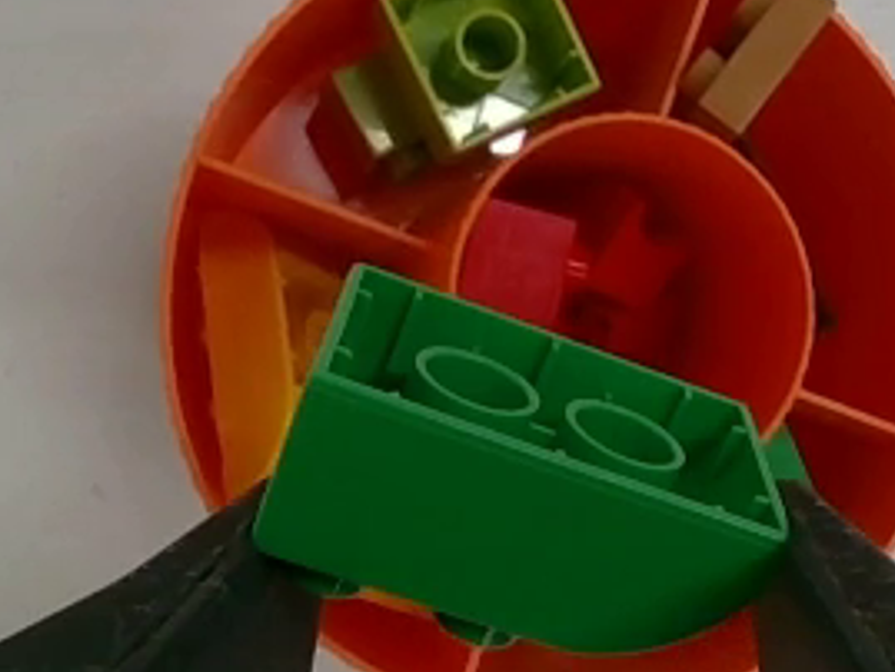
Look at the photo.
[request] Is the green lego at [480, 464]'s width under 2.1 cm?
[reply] nope
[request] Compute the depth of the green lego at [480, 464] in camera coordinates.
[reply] 11.5 cm
